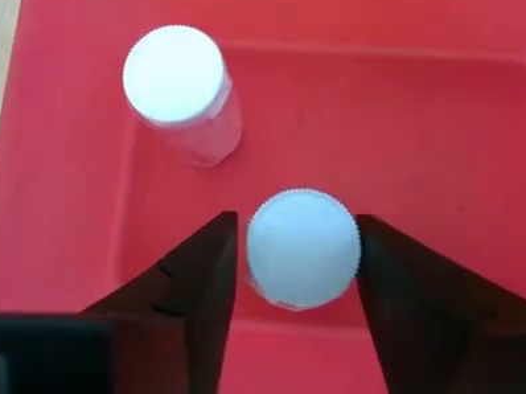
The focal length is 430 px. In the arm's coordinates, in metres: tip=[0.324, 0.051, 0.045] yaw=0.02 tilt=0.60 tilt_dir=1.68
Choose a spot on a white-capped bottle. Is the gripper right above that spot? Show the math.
White-capped bottle: pixel (303, 247)
Spot straight below the gripper: (298, 235)
Offset right in the picture ~ 0.001 m
Offset up in the picture ~ -0.004 m
Picture right, in the arm's axes = (cos(yaw), sin(yaw)) = (cos(0.02), sin(0.02)) = (1.000, 0.020)
Picture up, in the arm's axes = (-sin(yaw), cos(yaw)) = (-0.020, 1.000)
Move = offset right * picture right + offset up * picture up = 0.001 * (1.000, 0.020) + (-0.004) * (-0.020, 1.000) = (0.001, -0.004) m
Goal = tip + move = (0.324, 0.051) + (0.001, -0.004) = (0.325, 0.047) m
Distance to move = sqrt(0.001**2 + (-0.004)**2) = 0.004 m
Lined up (within 0.02 m)? 0.004 < 0.02, so yes
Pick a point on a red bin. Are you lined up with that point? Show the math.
Red bin: pixel (467, 128)
Spot straight below the gripper: (298, 235)
Offset right in the picture ~ 0.068 m
Offset up in the picture ~ 0.044 m
Picture right, in the arm's axes = (cos(yaw), sin(yaw)) = (cos(0.02), sin(0.02)) = (1.000, 0.020)
Picture up, in the arm's axes = (-sin(yaw), cos(yaw)) = (-0.020, 1.000)
Move = offset right * picture right + offset up * picture up = 0.068 * (1.000, 0.020) + 0.044 * (-0.020, 1.000) = (0.067, 0.045) m
Goal = tip + move = (0.324, 0.051) + (0.067, 0.045) = (0.391, 0.096) m
Distance to move = sqrt(0.067**2 + 0.045**2) = 0.081 m
Lined up (within 0.02 m)? 0.081 >= 0.02, so no
